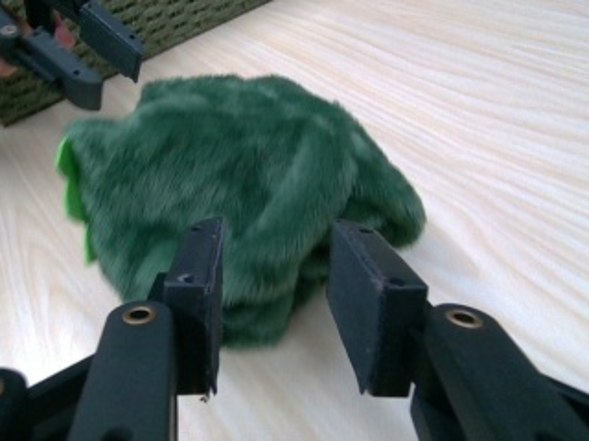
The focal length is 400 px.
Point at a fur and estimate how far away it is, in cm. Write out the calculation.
Position in the image: (243, 173)
Endpoints: (108, 280), (343, 111)
Apparent span = √((343 − 108)² + (280 − 111)²) = 289 px
True span ≈ 12.9 cm
Depth = focal length × true span ÷ apparent span = 400 × 12.9 ÷ 289 = 17.9 cm
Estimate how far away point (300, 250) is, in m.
0.16
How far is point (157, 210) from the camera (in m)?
0.17
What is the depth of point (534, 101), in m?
0.25
